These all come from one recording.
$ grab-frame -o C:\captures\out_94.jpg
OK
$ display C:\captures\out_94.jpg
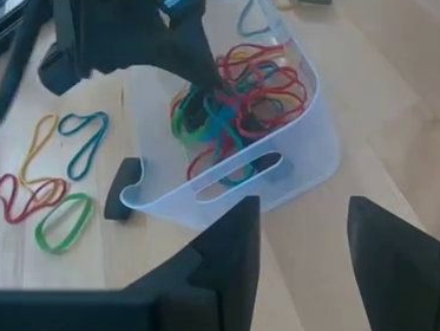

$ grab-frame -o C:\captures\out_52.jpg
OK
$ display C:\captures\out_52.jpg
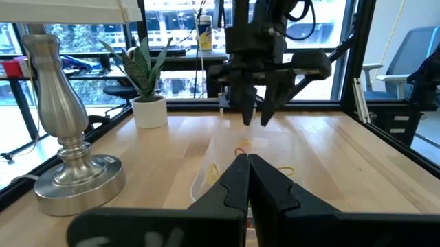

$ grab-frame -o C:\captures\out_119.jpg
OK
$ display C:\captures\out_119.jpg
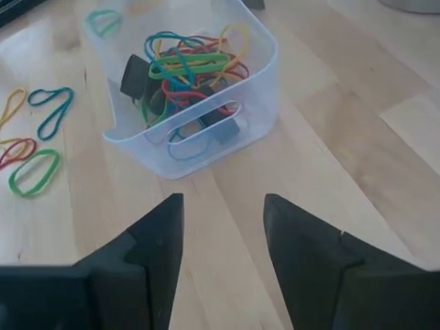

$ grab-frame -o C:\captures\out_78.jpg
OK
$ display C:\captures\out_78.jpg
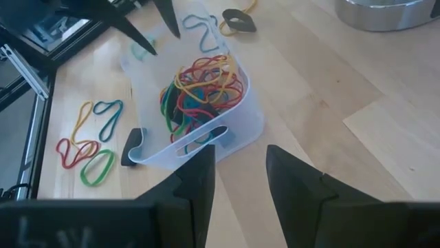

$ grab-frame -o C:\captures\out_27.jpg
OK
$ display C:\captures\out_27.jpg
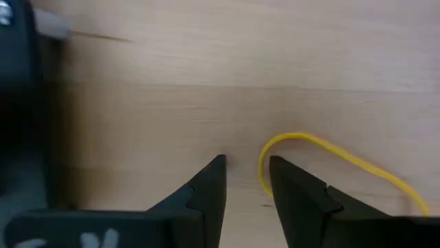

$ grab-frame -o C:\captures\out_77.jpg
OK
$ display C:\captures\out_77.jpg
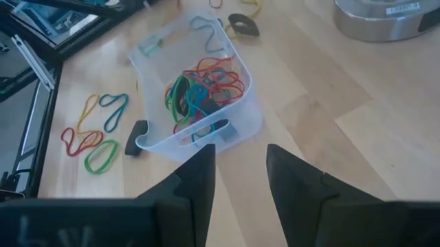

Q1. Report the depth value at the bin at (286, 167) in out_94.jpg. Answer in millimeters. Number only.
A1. 235

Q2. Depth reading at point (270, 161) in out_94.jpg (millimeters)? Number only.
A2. 233

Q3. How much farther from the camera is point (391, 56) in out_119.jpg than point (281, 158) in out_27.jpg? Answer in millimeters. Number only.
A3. 173

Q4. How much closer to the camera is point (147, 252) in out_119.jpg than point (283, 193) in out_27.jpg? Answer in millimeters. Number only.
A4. 23

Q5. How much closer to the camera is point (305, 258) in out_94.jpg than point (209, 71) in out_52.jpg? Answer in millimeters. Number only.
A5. 141

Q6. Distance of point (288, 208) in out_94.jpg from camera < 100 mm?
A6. no

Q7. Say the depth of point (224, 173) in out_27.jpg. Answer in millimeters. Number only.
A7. 88

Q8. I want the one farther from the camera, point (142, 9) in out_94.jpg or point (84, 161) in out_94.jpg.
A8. point (84, 161) in out_94.jpg

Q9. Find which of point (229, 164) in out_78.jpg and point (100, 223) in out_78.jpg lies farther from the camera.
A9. point (229, 164) in out_78.jpg

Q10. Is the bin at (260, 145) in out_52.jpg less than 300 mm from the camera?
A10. no

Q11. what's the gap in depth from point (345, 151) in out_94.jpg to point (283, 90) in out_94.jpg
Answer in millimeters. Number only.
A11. 47

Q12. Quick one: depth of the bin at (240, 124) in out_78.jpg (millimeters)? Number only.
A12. 217

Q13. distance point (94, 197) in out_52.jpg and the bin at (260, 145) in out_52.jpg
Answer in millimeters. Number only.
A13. 348

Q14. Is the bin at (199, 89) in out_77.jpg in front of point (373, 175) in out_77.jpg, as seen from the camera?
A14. no

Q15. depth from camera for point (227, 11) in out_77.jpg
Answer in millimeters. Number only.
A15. 432

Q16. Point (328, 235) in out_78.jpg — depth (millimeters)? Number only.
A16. 59

